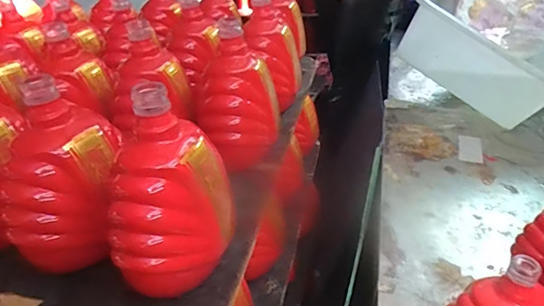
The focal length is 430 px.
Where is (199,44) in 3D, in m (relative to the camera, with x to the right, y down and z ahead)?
(-0.106, -0.159, 0.627)

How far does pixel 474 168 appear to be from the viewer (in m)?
0.85

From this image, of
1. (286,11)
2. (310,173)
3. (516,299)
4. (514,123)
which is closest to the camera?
(516,299)

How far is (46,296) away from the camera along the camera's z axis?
367mm

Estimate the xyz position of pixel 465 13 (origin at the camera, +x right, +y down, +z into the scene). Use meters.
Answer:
(0.534, -0.384, 1.189)

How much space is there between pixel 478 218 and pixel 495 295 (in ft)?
1.06

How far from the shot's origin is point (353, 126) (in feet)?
4.81

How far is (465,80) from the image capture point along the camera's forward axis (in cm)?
99.1

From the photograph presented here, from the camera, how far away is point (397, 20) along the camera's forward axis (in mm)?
1413

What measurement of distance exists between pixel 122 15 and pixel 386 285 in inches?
20.35

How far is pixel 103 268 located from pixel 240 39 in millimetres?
273

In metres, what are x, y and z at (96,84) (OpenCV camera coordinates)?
(-0.211, -0.082, 0.515)

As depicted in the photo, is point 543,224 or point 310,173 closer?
point 543,224

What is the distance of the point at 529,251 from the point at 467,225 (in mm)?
147

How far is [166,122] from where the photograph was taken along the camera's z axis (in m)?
0.32

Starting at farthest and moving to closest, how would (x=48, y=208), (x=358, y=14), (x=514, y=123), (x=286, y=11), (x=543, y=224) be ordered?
(x=358, y=14), (x=514, y=123), (x=286, y=11), (x=543, y=224), (x=48, y=208)

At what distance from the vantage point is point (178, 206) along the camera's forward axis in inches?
12.82

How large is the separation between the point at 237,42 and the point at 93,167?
0.682 feet

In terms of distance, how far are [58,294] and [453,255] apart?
543 mm

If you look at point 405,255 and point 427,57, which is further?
point 427,57

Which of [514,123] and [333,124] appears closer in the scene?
[514,123]

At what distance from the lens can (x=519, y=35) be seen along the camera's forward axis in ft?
3.94

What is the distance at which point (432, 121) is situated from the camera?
102.4 centimetres
